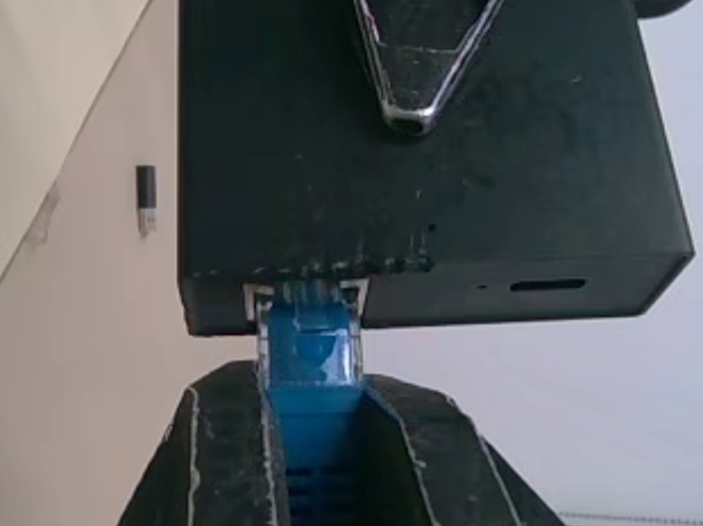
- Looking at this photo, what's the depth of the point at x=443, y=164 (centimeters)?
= 11.2
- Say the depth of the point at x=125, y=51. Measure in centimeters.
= 47.0
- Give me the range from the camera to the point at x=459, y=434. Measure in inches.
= 3.2
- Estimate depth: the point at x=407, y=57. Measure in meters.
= 0.109
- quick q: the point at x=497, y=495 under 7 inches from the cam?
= Yep
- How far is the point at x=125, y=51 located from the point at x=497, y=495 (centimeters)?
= 44.0
